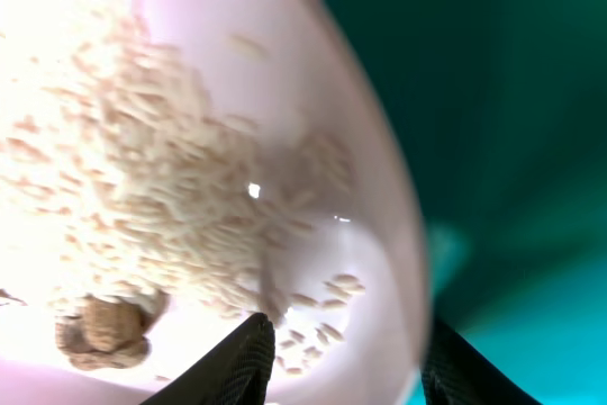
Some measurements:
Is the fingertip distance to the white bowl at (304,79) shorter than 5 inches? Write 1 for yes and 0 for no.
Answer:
1
